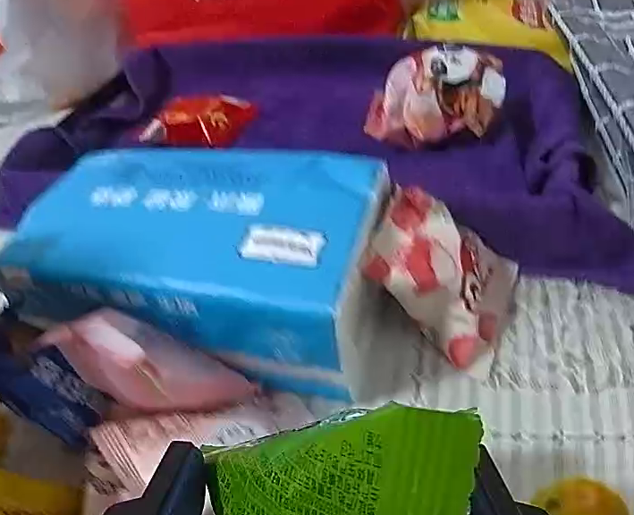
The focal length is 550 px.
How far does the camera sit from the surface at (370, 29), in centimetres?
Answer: Somewhere near 40.4 centimetres.
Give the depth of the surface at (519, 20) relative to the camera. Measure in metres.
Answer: I'd say 0.397 metres.
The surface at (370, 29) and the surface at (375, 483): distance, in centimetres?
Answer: Roughly 39.4 centimetres in a straight line.
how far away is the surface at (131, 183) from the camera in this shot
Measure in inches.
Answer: It's 8.7 inches away.
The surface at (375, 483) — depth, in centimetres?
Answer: Roughly 7.2 centimetres from the viewpoint.
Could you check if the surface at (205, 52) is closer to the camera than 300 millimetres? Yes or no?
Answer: no
